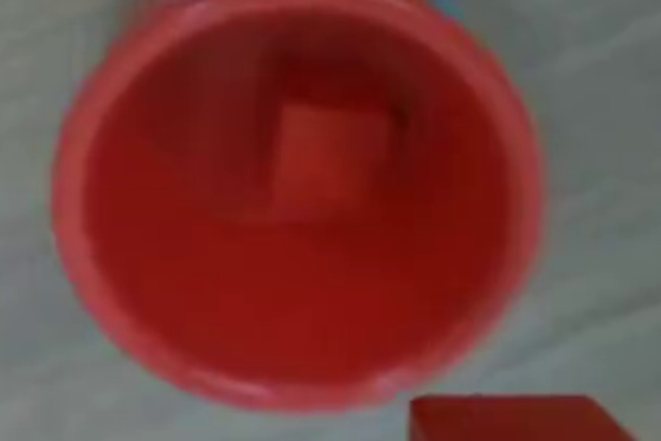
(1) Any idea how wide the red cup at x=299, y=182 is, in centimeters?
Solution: 9.4 cm
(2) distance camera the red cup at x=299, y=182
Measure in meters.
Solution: 0.305 m
